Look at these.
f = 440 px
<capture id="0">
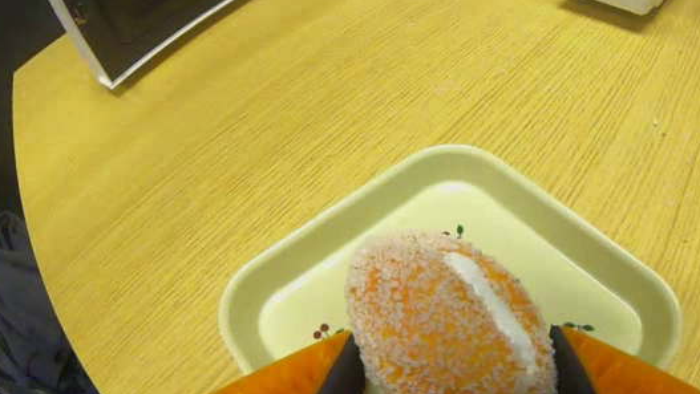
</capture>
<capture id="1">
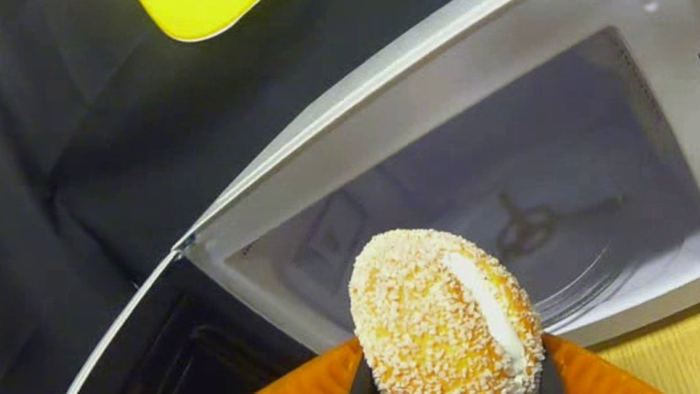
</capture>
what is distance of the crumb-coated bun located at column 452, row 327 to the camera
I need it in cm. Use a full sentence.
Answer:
Along the camera's viewing axis, the crumb-coated bun located at column 452, row 327 is 11 centimeters out.
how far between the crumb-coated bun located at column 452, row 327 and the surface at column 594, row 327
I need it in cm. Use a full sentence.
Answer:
The vector from the crumb-coated bun located at column 452, row 327 to the surface at column 594, row 327 has a length of 17 centimeters.
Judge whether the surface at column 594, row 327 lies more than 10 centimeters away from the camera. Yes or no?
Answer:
Yes.
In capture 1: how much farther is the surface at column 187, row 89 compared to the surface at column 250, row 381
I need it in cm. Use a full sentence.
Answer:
The distance from the camera to the surface at column 187, row 89 minus the distance to the surface at column 250, row 381 comes out to 40 centimeters.
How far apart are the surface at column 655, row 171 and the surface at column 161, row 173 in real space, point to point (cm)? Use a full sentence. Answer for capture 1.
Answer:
The straight-line distance between the surface at column 655, row 171 and the surface at column 161, row 173 is 73 centimeters.
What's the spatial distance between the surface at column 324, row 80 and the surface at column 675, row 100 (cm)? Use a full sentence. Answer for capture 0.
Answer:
The vector from the surface at column 324, row 80 to the surface at column 675, row 100 has a length of 23 centimeters.
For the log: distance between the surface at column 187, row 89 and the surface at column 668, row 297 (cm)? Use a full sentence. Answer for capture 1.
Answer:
The direct distance between the surface at column 187, row 89 and the surface at column 668, row 297 works out to 67 centimeters.
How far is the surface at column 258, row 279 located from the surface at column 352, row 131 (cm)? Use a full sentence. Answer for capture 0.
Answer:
distance from the surface at column 258, row 279 to the surface at column 352, row 131 is roughly 11 centimeters
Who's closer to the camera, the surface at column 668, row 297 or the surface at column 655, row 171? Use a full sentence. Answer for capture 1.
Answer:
From the camera's viewpoint, the closer of the surface at column 668, row 297 and the surface at column 655, row 171 is the surface at column 668, row 297.
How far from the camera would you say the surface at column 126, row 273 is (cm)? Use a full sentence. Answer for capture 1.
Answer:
Along the camera's viewing axis, the surface at column 126, row 273 is 87 centimeters out.
